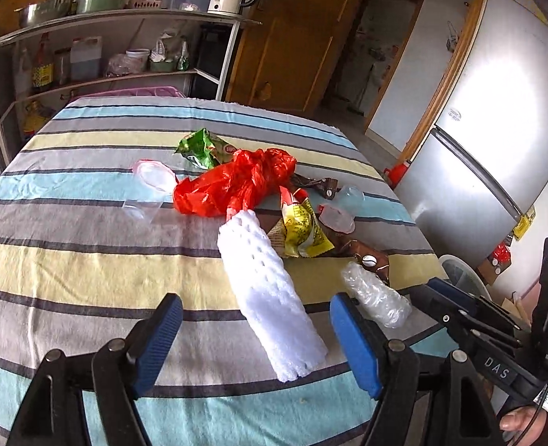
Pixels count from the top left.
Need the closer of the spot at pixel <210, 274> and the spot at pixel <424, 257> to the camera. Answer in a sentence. That would be the spot at pixel <210, 274>.
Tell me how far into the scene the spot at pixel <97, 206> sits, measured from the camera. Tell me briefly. Roughly 17.2cm.
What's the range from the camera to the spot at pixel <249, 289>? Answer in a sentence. That's 14.3cm.
